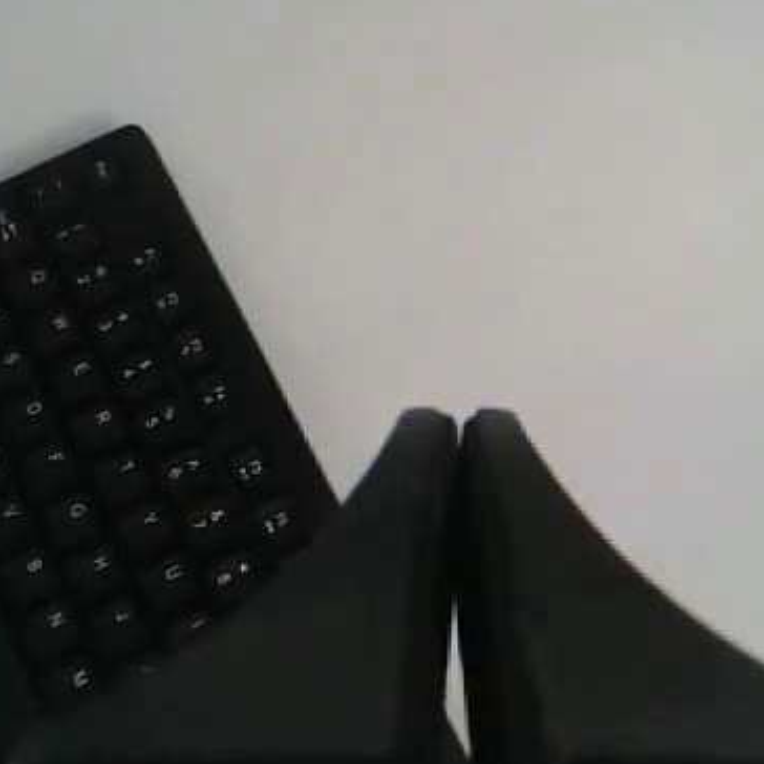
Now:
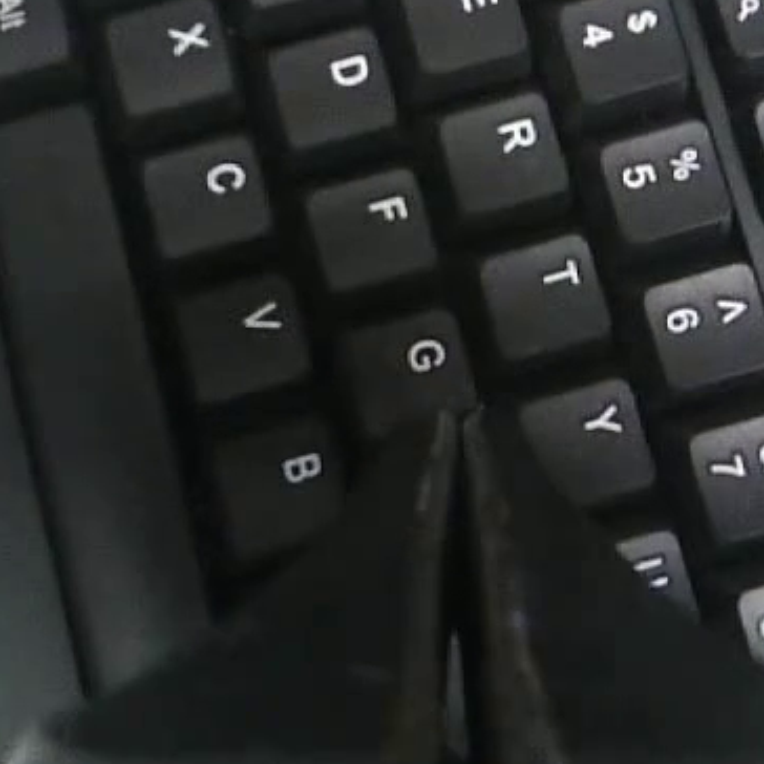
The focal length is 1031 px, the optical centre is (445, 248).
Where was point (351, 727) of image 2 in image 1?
on the gripper
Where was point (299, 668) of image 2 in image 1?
on the gripper
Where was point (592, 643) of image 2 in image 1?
on the gripper
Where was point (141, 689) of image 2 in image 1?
on the gripper
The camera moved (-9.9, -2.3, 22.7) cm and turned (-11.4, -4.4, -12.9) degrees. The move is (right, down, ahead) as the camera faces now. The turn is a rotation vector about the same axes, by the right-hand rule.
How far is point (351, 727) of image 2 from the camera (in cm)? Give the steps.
In image 1: it moves with the camera, so can't triangulate
Estimated depth ≈ 5.6 cm
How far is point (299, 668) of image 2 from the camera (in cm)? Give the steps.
In image 1: it moves with the camera, so can't triangulate
Estimated depth ≈ 6.5 cm
